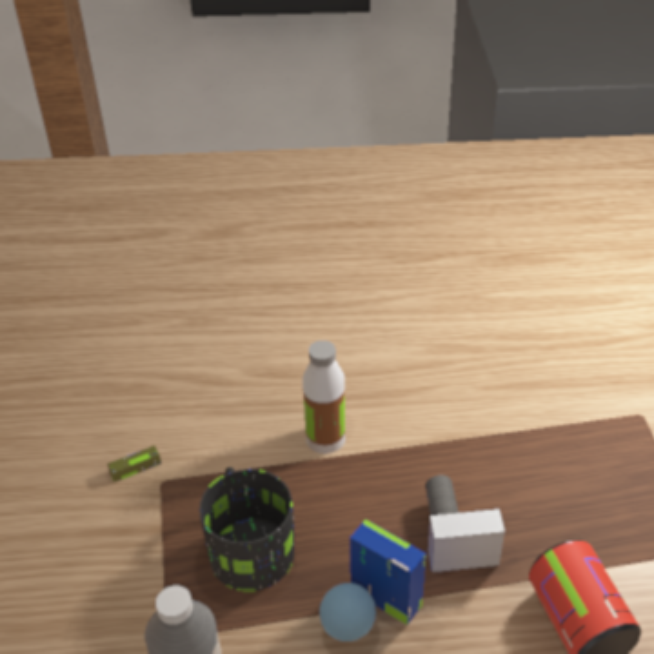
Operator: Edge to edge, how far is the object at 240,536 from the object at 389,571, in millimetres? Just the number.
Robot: 69
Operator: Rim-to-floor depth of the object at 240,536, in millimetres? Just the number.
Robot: 84
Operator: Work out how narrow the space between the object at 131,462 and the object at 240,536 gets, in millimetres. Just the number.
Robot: 108
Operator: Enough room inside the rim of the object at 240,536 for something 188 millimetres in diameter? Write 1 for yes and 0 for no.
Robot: 0
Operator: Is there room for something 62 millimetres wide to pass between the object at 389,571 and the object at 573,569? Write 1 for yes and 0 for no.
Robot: 1
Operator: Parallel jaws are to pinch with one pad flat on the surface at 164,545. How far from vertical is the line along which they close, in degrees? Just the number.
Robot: 2
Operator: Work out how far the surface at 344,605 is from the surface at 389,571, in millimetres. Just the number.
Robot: 56
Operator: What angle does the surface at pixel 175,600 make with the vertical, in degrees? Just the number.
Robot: 90
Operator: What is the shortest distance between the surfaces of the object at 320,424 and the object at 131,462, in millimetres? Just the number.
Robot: 172
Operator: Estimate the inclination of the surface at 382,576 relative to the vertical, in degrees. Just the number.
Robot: 0
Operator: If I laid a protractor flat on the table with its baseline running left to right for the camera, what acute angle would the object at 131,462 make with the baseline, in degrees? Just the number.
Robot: 27
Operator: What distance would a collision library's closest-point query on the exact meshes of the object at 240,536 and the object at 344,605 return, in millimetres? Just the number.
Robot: 63
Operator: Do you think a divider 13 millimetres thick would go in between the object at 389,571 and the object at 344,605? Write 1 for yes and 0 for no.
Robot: 0
